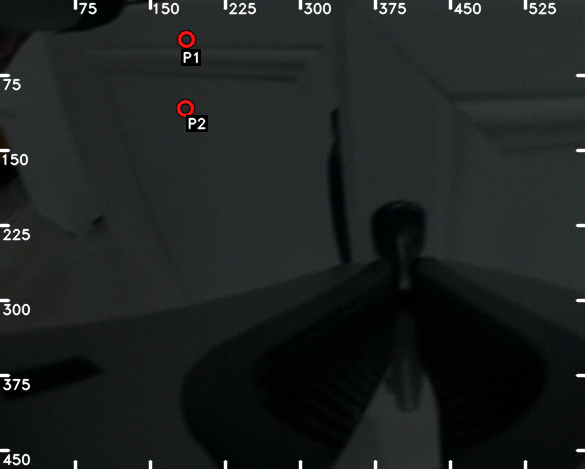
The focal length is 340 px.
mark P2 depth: 253 mm
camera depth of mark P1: 208 mm
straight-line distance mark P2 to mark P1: 57 mm
